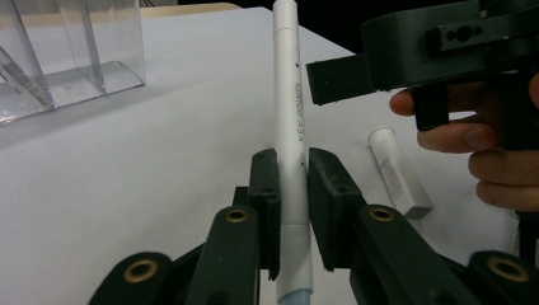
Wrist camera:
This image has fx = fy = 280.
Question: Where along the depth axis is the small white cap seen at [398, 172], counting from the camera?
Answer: Its depth is about 22.8cm.

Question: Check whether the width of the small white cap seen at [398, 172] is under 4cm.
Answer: Yes.

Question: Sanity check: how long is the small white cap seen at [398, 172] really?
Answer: Best guess, 9.1cm.

